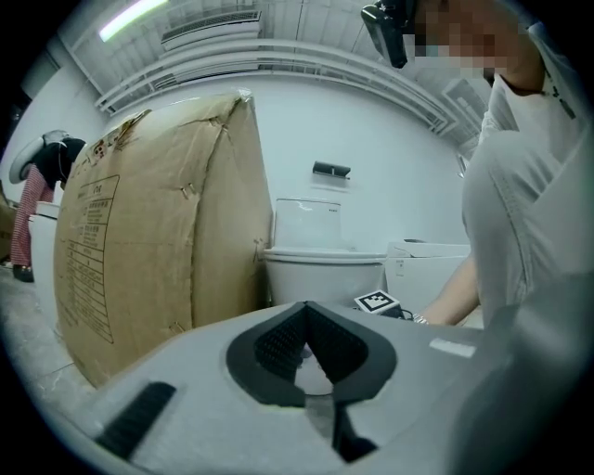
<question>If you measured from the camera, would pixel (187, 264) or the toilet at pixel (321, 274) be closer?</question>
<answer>Measured from the camera, the closer of pixel (187, 264) and the toilet at pixel (321, 274) is pixel (187, 264).</answer>
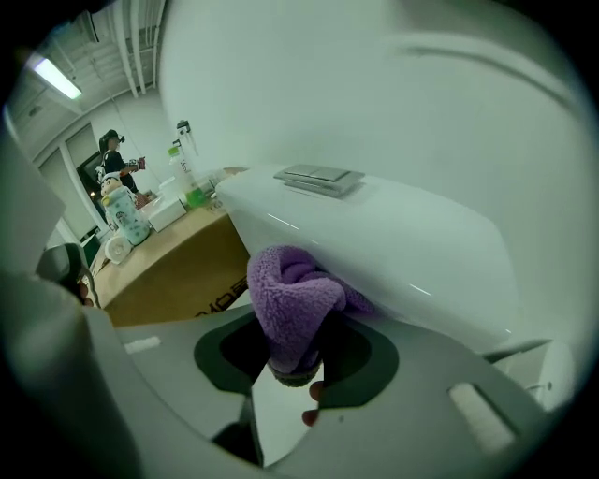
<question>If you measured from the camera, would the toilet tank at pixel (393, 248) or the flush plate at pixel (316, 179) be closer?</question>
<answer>Measured from the camera, the closer of the toilet tank at pixel (393, 248) and the flush plate at pixel (316, 179) is the toilet tank.</answer>
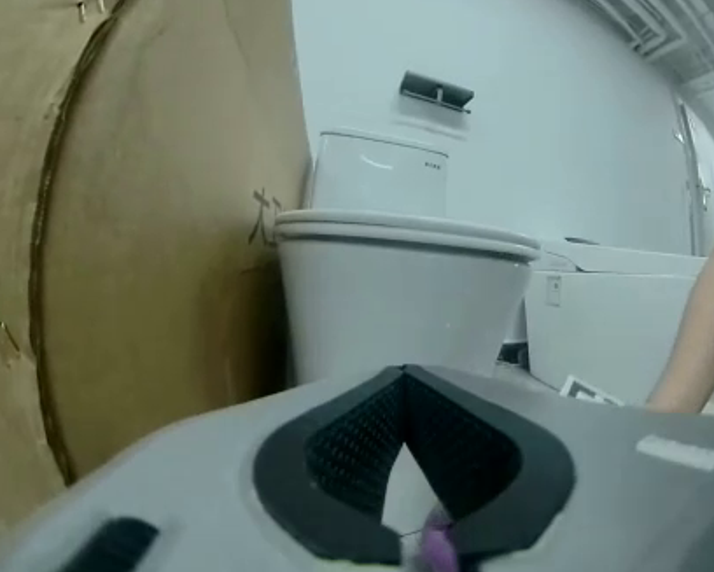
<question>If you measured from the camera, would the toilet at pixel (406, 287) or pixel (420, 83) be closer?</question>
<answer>Measured from the camera, the closer of the toilet at pixel (406, 287) and pixel (420, 83) is the toilet at pixel (406, 287).</answer>
